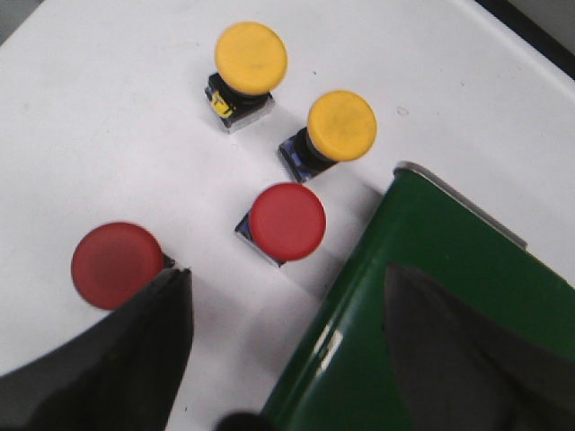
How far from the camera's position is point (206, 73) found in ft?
0.97

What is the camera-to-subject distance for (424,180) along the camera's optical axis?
23.8 centimetres

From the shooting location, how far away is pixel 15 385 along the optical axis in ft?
0.21

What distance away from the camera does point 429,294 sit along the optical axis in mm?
98

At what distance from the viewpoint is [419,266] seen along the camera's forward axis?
230 mm

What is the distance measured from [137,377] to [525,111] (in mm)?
351

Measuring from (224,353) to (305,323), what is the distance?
0.05m

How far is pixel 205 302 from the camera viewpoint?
271mm

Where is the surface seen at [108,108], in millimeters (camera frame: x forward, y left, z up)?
(277, 112, 55)

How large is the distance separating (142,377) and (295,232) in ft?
0.43

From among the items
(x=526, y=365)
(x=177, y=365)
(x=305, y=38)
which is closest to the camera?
(x=526, y=365)

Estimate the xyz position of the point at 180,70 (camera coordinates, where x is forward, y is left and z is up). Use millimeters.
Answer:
(291, 71, 82)

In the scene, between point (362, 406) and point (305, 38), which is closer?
point (362, 406)

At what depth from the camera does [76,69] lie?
0.907ft

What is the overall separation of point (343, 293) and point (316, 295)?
0.07m

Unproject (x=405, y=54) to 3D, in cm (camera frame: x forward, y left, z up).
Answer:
(32.9, -8.7, 10.5)

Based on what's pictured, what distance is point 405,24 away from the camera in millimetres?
333

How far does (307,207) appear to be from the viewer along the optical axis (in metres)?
0.22

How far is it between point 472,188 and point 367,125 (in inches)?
5.26

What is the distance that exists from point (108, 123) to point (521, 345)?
0.26 m

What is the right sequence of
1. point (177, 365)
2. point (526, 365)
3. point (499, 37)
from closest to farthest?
point (526, 365) < point (177, 365) < point (499, 37)

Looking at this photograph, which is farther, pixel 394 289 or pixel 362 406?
pixel 362 406

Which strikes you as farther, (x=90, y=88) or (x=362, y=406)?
(x=90, y=88)
